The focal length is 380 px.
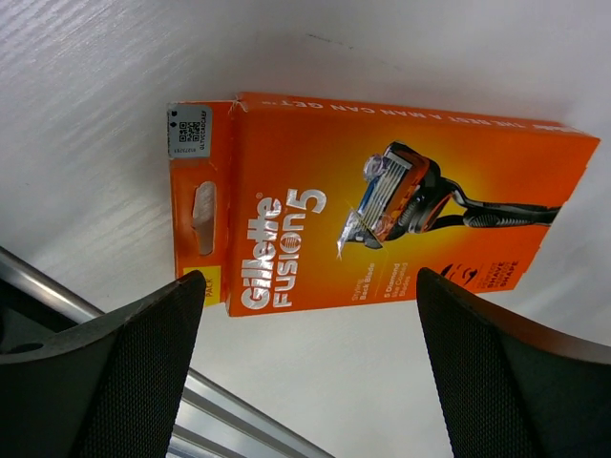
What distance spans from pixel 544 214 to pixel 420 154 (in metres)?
0.09

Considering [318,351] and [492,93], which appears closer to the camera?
[492,93]

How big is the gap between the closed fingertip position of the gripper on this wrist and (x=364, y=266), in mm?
45

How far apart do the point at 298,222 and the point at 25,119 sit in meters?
0.11

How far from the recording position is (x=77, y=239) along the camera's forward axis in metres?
0.16

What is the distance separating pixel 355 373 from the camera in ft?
0.91

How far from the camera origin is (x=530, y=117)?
19.0 centimetres

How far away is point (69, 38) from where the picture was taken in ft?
0.40

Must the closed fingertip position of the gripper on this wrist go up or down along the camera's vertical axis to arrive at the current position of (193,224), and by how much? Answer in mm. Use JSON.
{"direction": "up", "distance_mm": 21}

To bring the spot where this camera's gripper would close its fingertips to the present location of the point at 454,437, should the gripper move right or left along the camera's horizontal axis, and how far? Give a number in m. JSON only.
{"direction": "right", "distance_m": 0.045}

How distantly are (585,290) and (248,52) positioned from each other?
0.32 metres

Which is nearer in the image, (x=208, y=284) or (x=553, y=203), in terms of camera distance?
(x=208, y=284)

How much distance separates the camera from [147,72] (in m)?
0.13

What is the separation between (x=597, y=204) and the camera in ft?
0.81

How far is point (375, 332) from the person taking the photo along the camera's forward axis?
256mm

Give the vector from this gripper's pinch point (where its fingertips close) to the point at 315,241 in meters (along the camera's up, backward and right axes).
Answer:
(0.014, -0.018, 0.004)

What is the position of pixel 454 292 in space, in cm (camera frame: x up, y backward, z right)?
(-1.9, -11.7, 4.5)

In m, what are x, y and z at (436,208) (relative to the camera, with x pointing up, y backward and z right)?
(0.010, -0.176, 0.059)

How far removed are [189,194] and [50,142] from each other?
5.3cm

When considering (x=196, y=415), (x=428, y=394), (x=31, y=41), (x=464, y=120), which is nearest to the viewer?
(x=31, y=41)

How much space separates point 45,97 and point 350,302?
15.6cm

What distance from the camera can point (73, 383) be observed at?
68 mm

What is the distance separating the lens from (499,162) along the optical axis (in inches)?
6.74

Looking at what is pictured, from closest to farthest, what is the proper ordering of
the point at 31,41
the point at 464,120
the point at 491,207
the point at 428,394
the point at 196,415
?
the point at 31,41 < the point at 464,120 < the point at 491,207 < the point at 196,415 < the point at 428,394

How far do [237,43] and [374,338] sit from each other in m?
0.20

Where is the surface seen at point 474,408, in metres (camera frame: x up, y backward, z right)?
(-0.047, -0.097, 0.043)

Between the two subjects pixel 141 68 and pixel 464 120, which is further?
pixel 464 120
